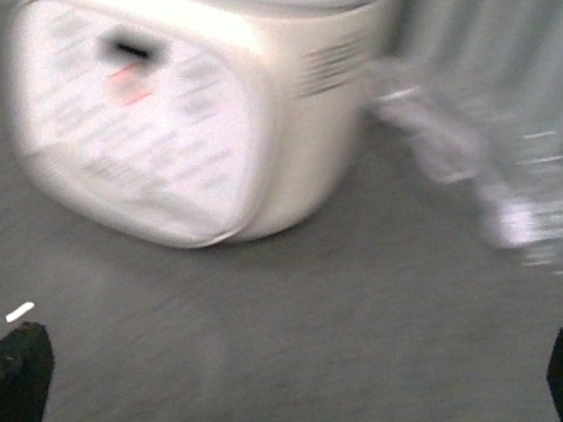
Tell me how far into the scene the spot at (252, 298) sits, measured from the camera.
42.0 cm
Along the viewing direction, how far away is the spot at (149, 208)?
37.9 cm
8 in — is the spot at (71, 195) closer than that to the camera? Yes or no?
no
